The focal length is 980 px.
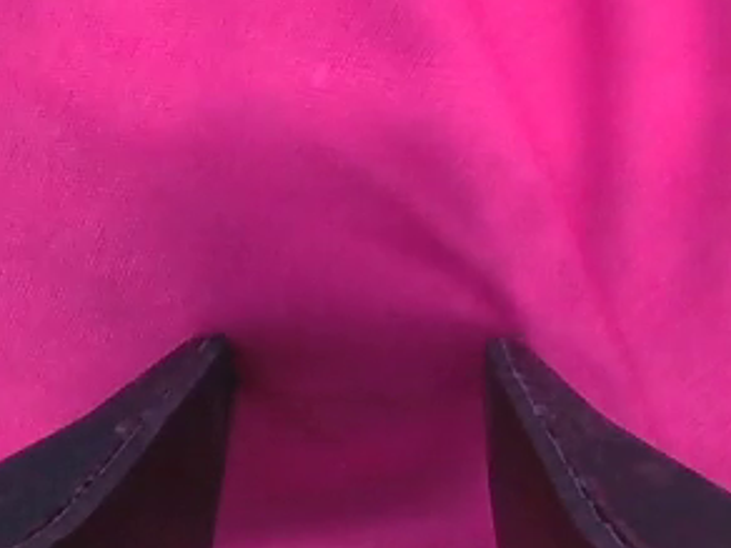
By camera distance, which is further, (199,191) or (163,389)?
(199,191)

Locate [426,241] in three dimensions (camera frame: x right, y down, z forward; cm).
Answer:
(0.9, -0.5, 14.4)

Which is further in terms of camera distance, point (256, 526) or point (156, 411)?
point (256, 526)

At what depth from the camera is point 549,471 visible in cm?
9.3

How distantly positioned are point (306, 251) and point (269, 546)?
44mm

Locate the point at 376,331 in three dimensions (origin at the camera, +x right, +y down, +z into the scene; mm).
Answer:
(2, 8, 145)

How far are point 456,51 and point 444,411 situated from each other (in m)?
0.053

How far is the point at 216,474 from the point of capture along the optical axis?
0.463 feet

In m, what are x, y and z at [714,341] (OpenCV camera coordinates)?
(0.053, 0.010, 0.148)

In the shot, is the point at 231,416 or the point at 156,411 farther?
the point at 231,416

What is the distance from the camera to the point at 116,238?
14.2cm

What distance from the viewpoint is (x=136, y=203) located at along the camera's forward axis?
0.141m

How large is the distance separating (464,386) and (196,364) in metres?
0.041

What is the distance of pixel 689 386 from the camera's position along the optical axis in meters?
0.149

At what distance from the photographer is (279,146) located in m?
0.141

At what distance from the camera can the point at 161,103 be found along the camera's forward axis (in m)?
0.140

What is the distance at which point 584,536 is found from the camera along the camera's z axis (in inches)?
3.01

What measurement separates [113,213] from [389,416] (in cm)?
5.0

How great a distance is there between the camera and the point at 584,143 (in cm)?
14.6
